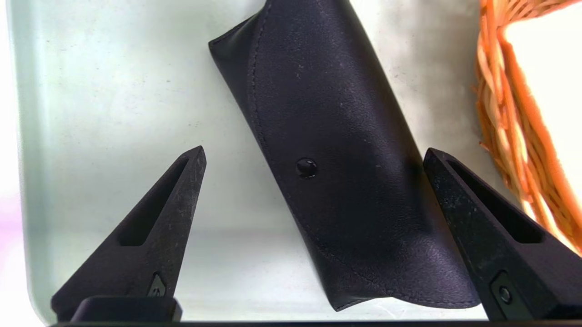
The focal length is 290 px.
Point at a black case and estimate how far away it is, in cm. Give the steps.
Position in the image: (296, 59)
Endpoints: (283, 194), (410, 134)
Apparent span = √((410 − 283)² + (194 − 134)²) = 140 px
Actual span ≈ 6.3 cm
Distance from the camera = focal length × actual span ÷ apparent span = 290 × 6.3 ÷ 140 = 13.1 cm
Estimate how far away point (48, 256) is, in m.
0.179
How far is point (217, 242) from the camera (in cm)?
17.2
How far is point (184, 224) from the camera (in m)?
0.096
